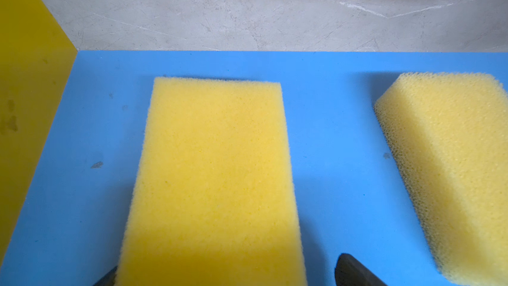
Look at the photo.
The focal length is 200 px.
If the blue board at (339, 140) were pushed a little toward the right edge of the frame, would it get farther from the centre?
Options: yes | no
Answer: yes
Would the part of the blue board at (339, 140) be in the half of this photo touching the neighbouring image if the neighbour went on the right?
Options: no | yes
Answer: yes
